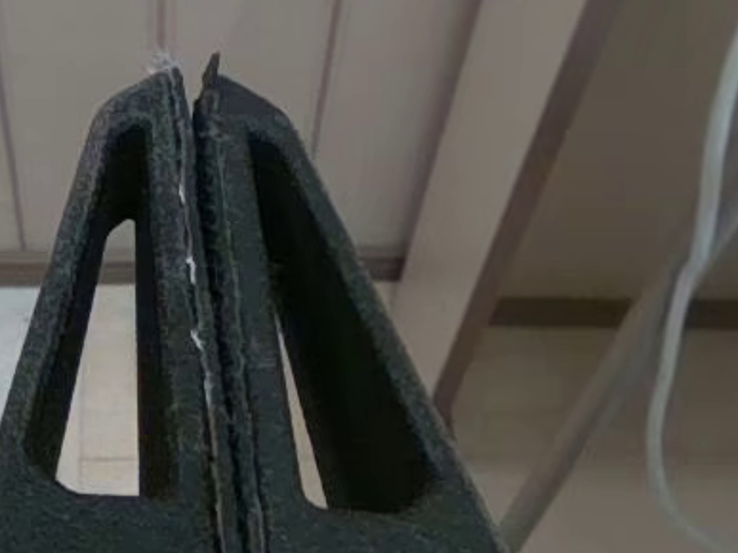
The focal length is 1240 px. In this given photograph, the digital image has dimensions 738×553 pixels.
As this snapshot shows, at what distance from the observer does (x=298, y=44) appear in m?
0.83

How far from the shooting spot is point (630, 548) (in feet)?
3.44

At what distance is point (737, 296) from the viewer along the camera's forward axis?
114.7cm

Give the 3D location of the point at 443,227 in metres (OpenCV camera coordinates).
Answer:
(0.048, -0.035, 0.911)

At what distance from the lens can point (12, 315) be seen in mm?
1028

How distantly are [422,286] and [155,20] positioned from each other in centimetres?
32.1

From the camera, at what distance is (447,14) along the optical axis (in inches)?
32.40

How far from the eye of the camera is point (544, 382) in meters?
1.09

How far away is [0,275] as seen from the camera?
3.263 ft

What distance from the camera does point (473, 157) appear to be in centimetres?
81.7

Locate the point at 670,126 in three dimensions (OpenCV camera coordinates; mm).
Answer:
(206, -108, 939)

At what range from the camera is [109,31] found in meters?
0.79

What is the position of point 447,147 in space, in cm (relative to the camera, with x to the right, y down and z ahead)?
(5.1, -9.1, 90.2)
